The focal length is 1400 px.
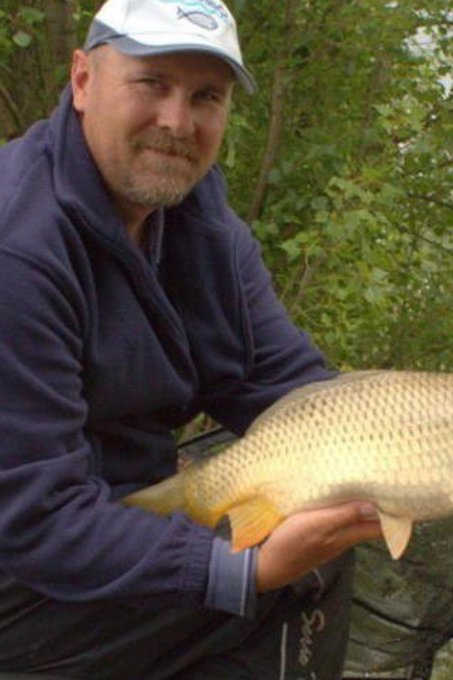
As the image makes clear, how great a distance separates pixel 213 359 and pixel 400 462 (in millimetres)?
497

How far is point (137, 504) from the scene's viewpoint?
5.83 feet

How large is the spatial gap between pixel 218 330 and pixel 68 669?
0.56m

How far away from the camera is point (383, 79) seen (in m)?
4.10

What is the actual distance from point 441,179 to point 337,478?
129 inches

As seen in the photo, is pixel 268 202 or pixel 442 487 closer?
pixel 442 487

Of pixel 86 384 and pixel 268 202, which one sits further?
pixel 268 202

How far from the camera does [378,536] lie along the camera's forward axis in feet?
5.63

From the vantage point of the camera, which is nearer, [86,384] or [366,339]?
[86,384]

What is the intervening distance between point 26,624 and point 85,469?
0.67 feet

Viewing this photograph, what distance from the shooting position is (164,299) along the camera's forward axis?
187cm

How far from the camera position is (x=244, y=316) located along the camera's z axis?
207 cm

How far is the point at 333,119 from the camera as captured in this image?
4.07 m

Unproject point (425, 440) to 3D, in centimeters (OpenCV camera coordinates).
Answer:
(23, 12, 160)

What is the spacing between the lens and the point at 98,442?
1.87 metres

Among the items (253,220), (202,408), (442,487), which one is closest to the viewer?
(442,487)

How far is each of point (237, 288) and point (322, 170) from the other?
6.37ft

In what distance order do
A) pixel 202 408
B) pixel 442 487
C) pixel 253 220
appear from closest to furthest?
pixel 442 487 → pixel 202 408 → pixel 253 220

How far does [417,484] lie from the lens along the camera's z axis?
1.61 m

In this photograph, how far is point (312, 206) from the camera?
12.5 feet

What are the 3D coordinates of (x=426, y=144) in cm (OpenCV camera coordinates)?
(57, -55, 401)

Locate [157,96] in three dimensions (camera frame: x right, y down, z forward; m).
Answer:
(-0.09, -0.31, 1.83)
